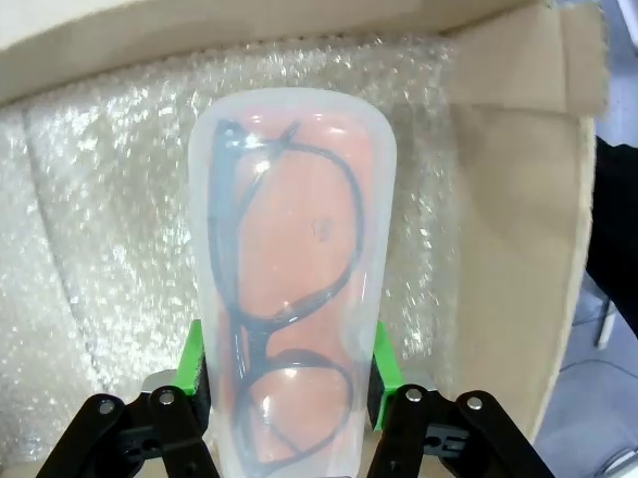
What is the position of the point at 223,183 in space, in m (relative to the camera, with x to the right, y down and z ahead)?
(-0.026, -0.016, 0.106)

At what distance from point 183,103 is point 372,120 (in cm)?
10.1

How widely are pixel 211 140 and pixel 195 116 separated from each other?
0.077 m

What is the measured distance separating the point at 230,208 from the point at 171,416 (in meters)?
0.059

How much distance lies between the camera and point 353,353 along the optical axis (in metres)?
0.122

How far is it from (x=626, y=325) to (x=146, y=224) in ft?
7.116

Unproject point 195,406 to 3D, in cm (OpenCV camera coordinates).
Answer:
(-3.6, 4.8, 10.3)

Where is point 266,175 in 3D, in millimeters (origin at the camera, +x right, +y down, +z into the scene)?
(-14, -17, 106)

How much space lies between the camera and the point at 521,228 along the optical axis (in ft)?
0.471

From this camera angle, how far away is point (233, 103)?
0.104 m

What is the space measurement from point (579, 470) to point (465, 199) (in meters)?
2.859

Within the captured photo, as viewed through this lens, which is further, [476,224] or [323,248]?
[476,224]

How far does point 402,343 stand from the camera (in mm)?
218

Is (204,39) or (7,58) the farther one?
(204,39)

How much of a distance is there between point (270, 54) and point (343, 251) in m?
0.100

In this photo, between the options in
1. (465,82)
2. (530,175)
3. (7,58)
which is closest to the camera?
(7,58)

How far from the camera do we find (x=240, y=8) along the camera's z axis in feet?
0.343

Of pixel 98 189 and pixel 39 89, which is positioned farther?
pixel 98 189

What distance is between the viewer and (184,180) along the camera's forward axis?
179mm

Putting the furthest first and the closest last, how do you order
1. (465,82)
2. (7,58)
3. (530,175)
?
1. (465,82)
2. (530,175)
3. (7,58)

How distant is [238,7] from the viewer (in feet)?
0.339

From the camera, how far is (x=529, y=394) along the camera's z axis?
0.149 m

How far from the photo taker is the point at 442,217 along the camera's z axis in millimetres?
191
